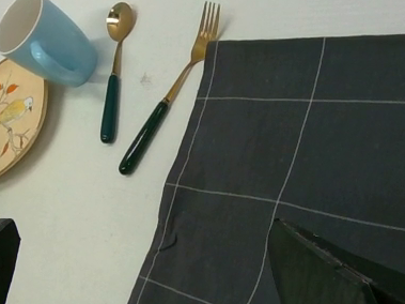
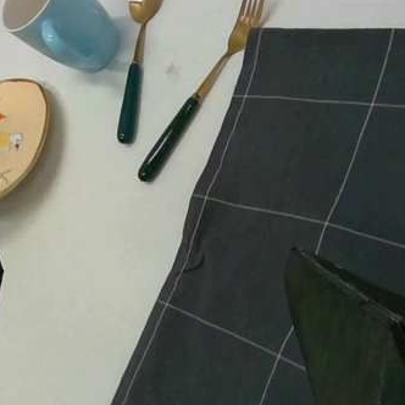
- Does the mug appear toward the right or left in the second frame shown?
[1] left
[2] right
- 1
